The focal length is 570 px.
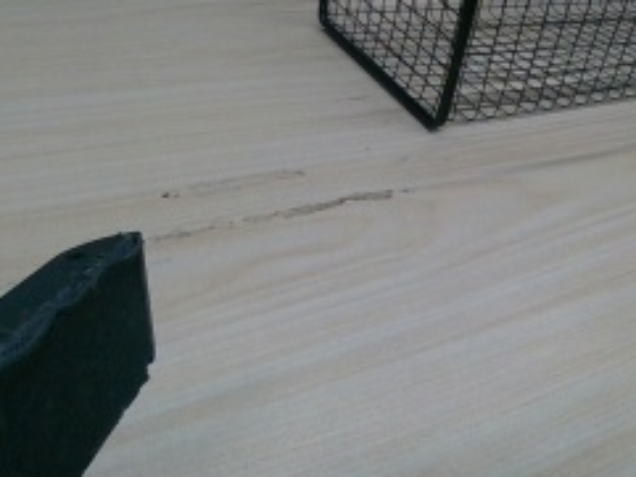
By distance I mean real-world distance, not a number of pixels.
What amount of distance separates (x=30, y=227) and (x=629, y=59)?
1.224ft

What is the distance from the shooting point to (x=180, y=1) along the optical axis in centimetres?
39.1

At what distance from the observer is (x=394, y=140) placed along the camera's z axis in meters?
0.266

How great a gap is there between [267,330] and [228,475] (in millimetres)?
46

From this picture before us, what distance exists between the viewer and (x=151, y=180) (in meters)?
0.232

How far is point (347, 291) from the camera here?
190 mm

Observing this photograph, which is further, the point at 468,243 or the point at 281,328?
the point at 468,243

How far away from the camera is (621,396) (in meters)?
0.162

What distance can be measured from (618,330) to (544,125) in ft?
0.464

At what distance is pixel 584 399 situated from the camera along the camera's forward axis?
6.33 inches

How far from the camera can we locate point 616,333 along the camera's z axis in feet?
0.593

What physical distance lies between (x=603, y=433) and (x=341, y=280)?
0.090 metres

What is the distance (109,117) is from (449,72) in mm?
156

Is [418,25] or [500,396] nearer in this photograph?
[500,396]

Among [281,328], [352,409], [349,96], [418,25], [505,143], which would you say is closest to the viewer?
[352,409]

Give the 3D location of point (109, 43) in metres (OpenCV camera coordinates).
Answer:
(-0.117, -0.110, 0.329)

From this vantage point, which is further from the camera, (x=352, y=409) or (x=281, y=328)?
(x=281, y=328)

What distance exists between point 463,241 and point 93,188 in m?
0.142

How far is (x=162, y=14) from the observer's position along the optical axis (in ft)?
1.216

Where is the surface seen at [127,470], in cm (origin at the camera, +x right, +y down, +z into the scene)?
(-4.4, 5.5, 14.1)

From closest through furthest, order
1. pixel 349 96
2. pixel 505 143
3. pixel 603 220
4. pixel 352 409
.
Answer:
pixel 352 409, pixel 603 220, pixel 505 143, pixel 349 96

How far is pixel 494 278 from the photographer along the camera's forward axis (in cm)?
19.8

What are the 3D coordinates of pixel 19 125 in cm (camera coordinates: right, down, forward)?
(-12.8, -4.9, 25.6)
